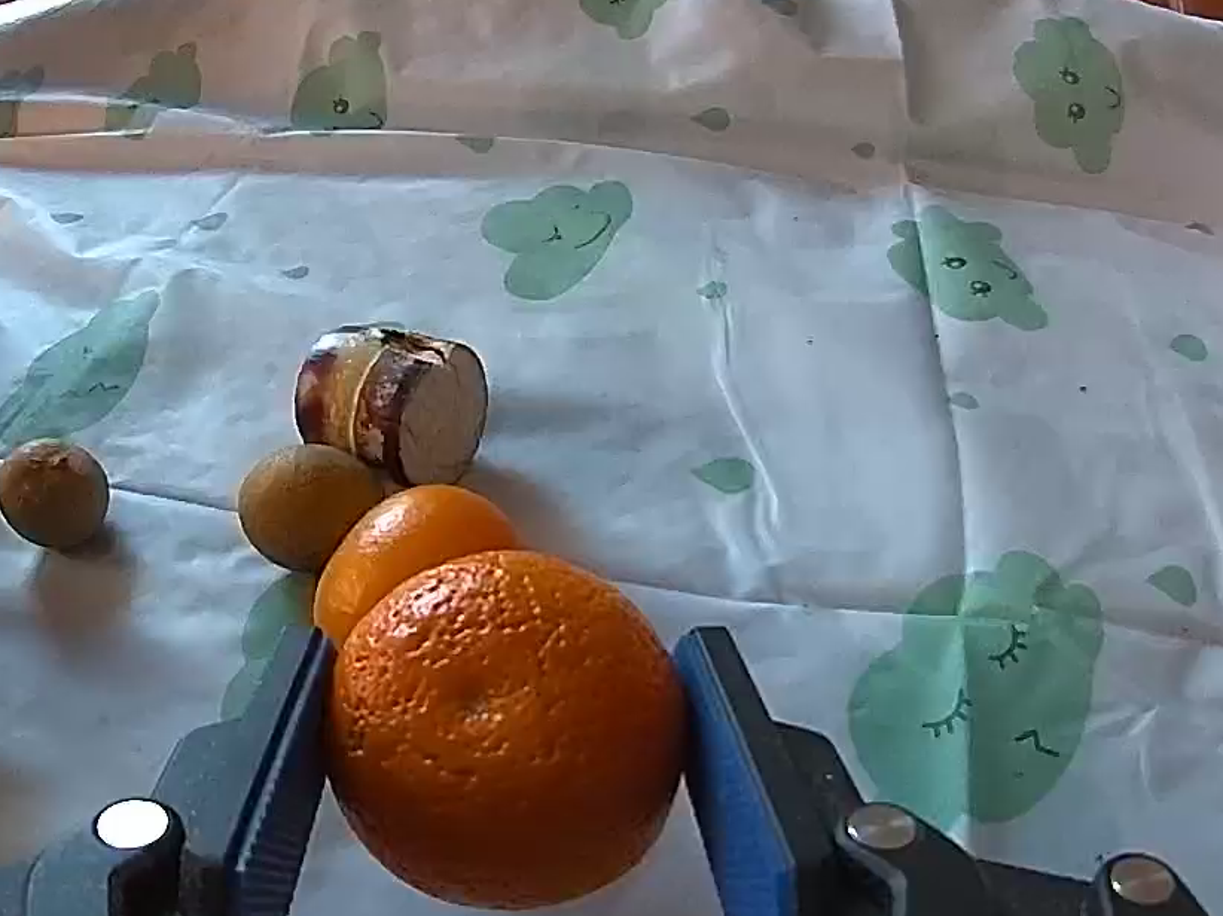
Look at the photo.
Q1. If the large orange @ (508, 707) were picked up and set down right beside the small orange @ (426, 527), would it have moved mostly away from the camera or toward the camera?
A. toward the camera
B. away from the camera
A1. B.

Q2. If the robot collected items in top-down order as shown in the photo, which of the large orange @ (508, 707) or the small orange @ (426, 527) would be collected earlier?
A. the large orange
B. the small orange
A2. B.

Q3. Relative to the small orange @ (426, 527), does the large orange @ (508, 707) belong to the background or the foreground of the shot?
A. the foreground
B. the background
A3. A.

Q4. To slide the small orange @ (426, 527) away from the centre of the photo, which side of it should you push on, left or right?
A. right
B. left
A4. A.

